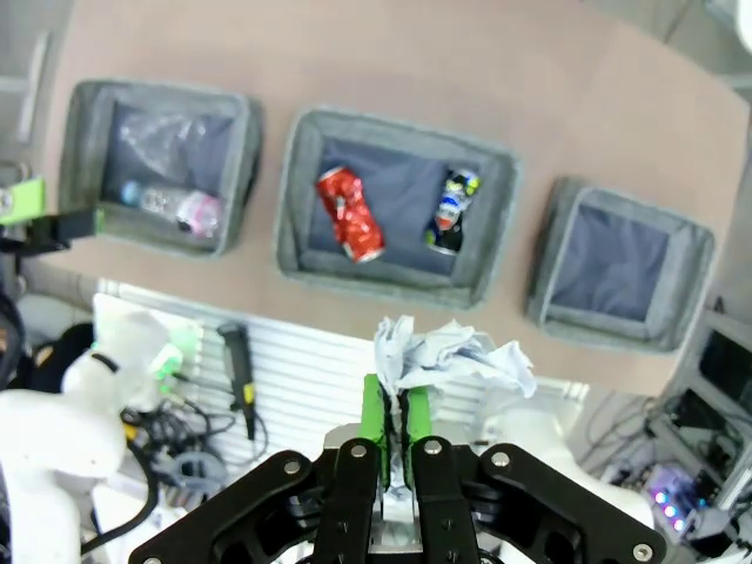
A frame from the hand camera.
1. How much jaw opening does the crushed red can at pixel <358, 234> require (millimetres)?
48 mm.
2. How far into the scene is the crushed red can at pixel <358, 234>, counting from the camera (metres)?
0.556 m.
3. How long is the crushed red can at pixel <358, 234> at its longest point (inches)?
5.0 in.
